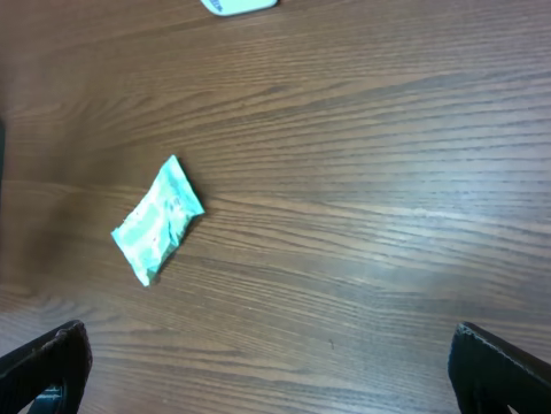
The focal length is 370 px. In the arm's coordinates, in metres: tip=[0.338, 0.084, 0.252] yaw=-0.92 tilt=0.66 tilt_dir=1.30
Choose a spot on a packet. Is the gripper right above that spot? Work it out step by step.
Packet: at (158, 219)
Spot straight below the gripper: (392, 268)
Error right in the picture ~ -0.249 m
Error up in the picture ~ 0.045 m
Picture right, in the arm's axes = (cos(yaw), sin(yaw)) = (cos(-0.92), sin(-0.92)) = (0.606, -0.796)
Picture up, in the arm's axes = (-sin(yaw), cos(yaw)) = (0.796, 0.606)
Move = error right * picture right + error up * picture up = -0.249 * (0.606, -0.796) + 0.045 * (0.796, 0.606) = (-0.115, 0.225) m
Goal = tip + move = (0.338, 0.084) + (-0.115, 0.225) = (0.223, 0.309) m
Distance to move = sqrt((-0.115)**2 + 0.225**2) = 0.253 m
Lined up (within 0.02 m)? 0.253 >= 0.02, so no
